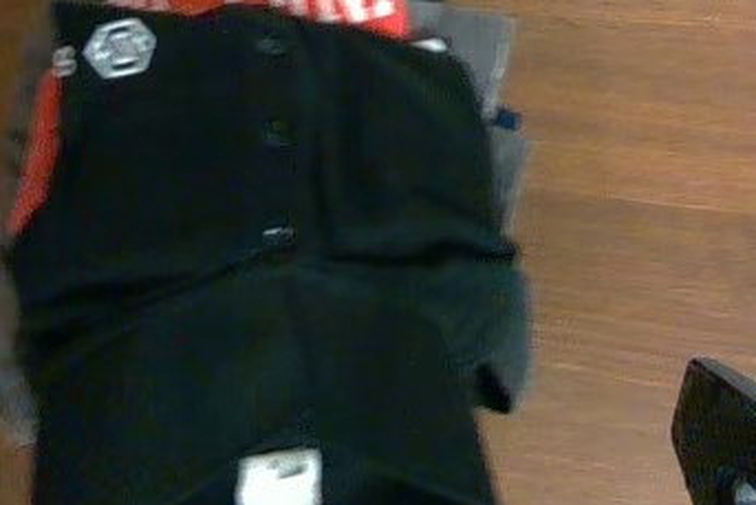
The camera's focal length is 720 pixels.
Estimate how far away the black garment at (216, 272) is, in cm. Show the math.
Real size: about 19.8 cm
Endpoints: (14, 272), (516, 272)
Size in the image = 516 - 14 = 502 px
Distance from the camera = focal length * real size / size in the image = 720 * 19.8 / 502 = 28.4 cm
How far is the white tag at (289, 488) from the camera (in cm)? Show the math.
Real size: about 3.2 cm
Endpoints: (236, 488), (320, 488)
Size in the image = 320 - 236 = 84 px
Distance from the camera = focal length * real size / size in the image = 720 * 3.2 / 84 = 27.4 cm
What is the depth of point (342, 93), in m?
0.300
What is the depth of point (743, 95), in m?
0.441
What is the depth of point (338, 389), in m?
0.259
